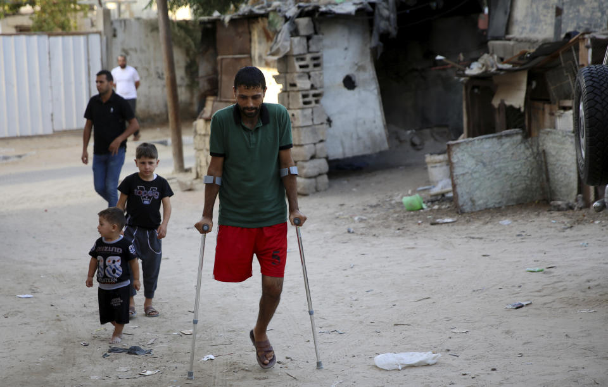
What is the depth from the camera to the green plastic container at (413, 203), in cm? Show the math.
Edge pixels: (403, 205), (423, 200)
Physical span across the line of sight ≈ 29.1 cm
Span in the image = √((423 − 403)² + (205 − 200)²) = 21 px
Focal length ≈ 650 px
Depth = focal length × physical span ÷ span in the image = 650 × 29.1 ÷ 21 = 900.7 cm
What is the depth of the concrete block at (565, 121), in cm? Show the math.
Edge pixels: (564, 110), (564, 130)
Physical span across the line of sight ≈ 24.7 cm
Span in the image = 130 − 110 = 20 px
Depth = focal length × physical span ÷ span in the image = 650 × 24.7 ÷ 20 = 802.8 cm
